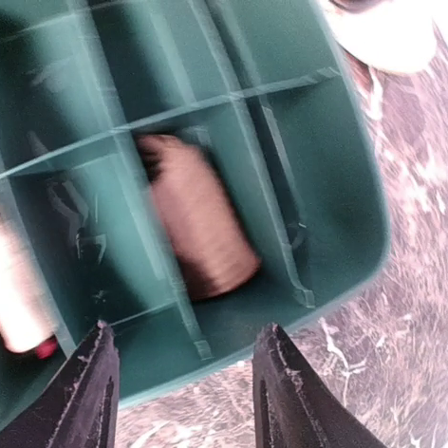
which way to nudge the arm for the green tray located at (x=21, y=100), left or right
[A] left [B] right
A
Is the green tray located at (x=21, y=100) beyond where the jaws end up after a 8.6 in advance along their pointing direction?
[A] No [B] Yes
A
